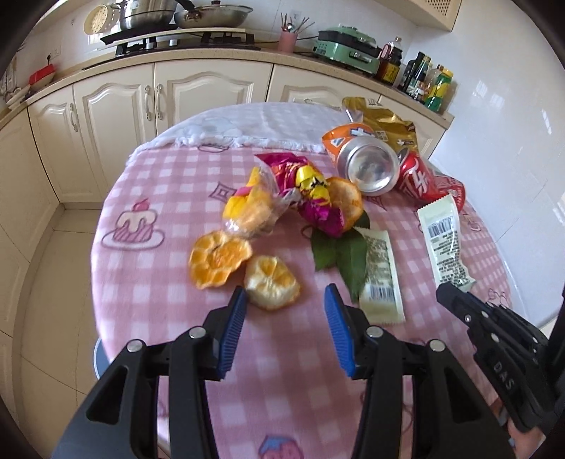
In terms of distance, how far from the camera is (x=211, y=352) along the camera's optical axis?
0.069 metres

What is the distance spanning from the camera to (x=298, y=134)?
28.0 cm

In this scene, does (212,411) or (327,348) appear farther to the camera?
(327,348)

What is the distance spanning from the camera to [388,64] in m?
0.705

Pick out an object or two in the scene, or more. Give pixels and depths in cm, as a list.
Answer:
- orange can (363, 159): 18.1 cm
- orange peel (272, 282): 12.7 cm

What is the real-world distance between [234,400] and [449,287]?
16.7 cm

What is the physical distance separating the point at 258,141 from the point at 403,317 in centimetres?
23.4

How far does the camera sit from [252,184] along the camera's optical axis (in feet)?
0.553

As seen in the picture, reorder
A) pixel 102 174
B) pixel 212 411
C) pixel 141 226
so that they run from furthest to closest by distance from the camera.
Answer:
1. pixel 102 174
2. pixel 141 226
3. pixel 212 411

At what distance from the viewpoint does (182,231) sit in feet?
0.475

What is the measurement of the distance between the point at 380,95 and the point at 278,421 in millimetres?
903

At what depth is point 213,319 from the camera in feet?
0.287

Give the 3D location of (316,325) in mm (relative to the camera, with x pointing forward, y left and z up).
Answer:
(124, -19, -55)

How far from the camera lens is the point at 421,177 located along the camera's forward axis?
0.686ft

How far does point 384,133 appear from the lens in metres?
0.293

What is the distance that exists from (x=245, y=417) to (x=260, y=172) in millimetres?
172

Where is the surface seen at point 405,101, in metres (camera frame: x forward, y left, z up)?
(0.639, -0.477, 0.533)

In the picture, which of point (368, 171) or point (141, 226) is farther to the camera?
point (368, 171)
